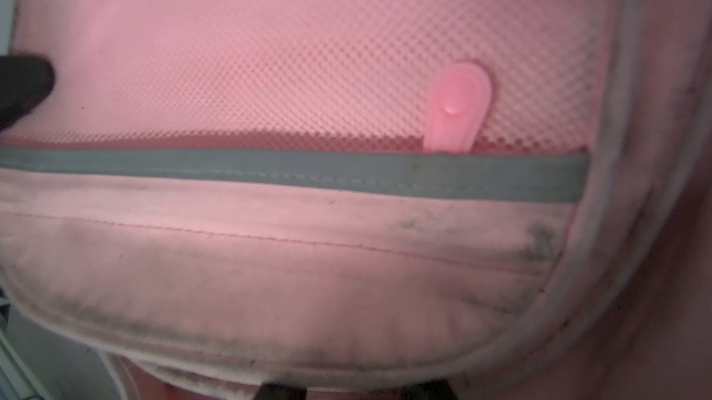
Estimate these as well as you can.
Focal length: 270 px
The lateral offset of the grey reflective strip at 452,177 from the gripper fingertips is 23 millimetres right.
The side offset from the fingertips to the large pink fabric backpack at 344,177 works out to 2 millimetres left.
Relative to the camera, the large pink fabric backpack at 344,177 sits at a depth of 68 millimetres.
